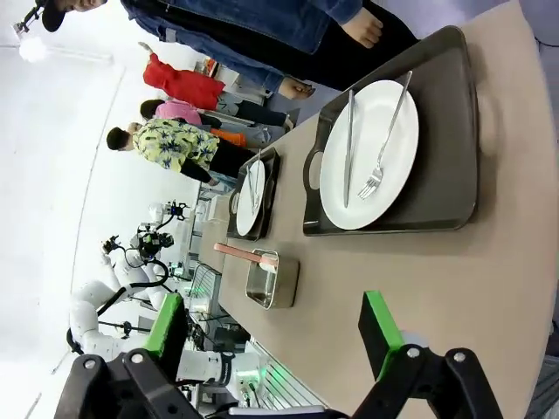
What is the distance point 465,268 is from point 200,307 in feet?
6.73

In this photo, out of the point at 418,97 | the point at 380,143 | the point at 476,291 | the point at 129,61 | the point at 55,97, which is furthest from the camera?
the point at 129,61

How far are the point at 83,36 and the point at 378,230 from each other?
16.019ft

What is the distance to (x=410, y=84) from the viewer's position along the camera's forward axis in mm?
447

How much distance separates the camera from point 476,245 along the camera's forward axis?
30.2 cm

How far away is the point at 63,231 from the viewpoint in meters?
3.71

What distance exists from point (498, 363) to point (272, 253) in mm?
542

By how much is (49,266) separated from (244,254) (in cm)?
435.7

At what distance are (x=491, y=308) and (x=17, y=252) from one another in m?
5.06

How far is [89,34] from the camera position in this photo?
337.6cm

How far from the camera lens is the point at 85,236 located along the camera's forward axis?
12.575 feet

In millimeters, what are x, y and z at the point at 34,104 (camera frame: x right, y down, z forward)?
(-3606, -1633, 3444)

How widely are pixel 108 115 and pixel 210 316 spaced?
350.0 cm

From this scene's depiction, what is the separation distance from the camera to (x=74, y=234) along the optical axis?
12.393 feet

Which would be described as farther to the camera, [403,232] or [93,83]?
[93,83]

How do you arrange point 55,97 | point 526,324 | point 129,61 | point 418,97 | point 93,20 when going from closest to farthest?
point 526,324 < point 418,97 < point 93,20 < point 55,97 < point 129,61

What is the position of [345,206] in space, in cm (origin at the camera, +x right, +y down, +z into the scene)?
(11.1, -1.6, 53.3)

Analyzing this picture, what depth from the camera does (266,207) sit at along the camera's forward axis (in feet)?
2.98

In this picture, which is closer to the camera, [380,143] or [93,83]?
[380,143]

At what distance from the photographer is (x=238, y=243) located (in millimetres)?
1117

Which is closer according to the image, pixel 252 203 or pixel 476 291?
pixel 476 291

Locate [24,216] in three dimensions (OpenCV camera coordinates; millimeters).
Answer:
(-3619, 6, 3441)

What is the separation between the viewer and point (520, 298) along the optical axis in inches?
9.35
